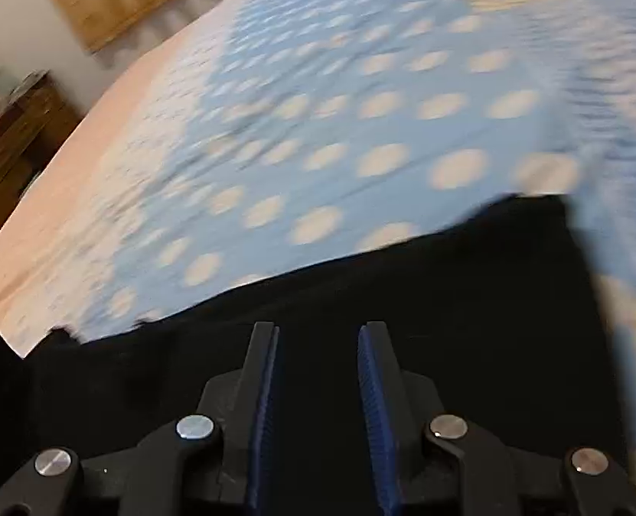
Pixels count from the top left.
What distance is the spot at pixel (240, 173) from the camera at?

Approximately 15.3 inches

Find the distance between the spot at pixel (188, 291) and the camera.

Approximately 12.1 inches

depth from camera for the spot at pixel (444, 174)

Approximately 9.9 inches

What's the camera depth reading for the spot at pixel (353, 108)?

Approximately 14.1 inches

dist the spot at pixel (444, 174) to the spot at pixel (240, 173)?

Approximately 7.6 inches

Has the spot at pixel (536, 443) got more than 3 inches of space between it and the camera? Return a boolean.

True

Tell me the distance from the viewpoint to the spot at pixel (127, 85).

Approximately 45.2 inches

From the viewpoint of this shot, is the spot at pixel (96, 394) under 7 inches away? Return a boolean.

False

